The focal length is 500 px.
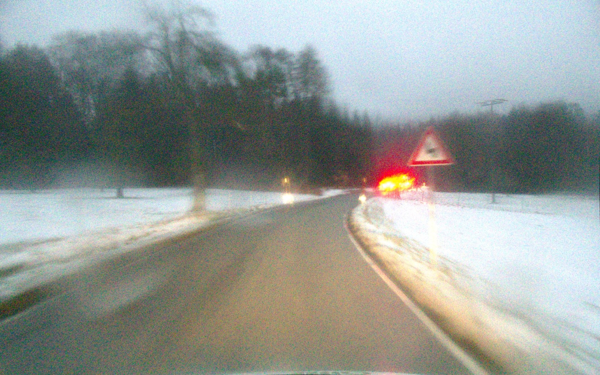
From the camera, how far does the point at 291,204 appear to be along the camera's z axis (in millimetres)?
46370

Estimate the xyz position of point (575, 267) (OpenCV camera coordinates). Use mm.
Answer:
(6802, 1981, 12683)

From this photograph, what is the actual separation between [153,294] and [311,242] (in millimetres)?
7240

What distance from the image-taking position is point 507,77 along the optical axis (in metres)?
9.49

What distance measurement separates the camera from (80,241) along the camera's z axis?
1360cm

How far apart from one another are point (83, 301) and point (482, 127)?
749 centimetres

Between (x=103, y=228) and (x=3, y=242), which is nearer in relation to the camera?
(x=3, y=242)

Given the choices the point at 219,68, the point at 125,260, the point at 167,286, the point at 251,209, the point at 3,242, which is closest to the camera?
the point at 167,286

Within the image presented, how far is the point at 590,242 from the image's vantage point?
19.7 meters

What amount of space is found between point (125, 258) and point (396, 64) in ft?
24.7

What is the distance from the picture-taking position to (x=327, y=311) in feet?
21.2

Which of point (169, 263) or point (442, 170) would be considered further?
point (442, 170)

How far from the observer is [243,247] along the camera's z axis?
12743 millimetres

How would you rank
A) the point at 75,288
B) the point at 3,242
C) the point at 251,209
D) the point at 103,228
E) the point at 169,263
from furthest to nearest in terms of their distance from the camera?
1. the point at 251,209
2. the point at 103,228
3. the point at 3,242
4. the point at 169,263
5. the point at 75,288

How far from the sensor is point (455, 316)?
6370 millimetres

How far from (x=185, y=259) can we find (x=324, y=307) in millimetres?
5439

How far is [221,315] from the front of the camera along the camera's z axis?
241 inches

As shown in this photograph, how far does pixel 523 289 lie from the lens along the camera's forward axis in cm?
909

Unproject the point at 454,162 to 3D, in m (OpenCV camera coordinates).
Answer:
(2.91, -0.41, 9.83)

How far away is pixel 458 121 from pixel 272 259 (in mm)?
4721

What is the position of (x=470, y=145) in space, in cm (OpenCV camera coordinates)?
(321, -72, 980)

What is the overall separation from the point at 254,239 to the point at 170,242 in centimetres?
271
